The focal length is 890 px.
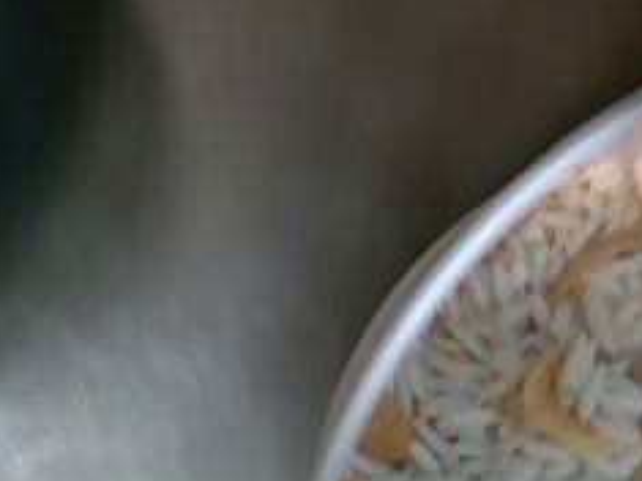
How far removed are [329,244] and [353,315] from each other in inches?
0.47

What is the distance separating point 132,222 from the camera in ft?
0.46

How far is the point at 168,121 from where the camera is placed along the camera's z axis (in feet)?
0.46

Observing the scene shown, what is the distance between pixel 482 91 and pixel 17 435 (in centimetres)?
9.3

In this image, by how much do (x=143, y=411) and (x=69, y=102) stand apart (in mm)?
51

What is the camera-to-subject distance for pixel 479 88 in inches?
5.43

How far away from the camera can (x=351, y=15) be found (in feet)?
0.45

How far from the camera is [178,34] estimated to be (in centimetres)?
13.8

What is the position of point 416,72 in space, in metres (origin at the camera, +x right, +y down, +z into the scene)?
(0.014, -0.026, 0.138)

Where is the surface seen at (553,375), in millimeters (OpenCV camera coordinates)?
(29, 17, 114)

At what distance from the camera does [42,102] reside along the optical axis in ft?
0.45

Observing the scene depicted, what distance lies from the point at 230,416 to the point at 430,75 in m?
0.06

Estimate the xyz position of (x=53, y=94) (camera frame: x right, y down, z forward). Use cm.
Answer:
(-4.2, -2.3, 13.8)

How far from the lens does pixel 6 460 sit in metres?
0.14

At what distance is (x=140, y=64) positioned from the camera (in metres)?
0.14

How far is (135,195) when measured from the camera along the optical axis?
0.14 m

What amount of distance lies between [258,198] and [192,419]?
0.123 ft
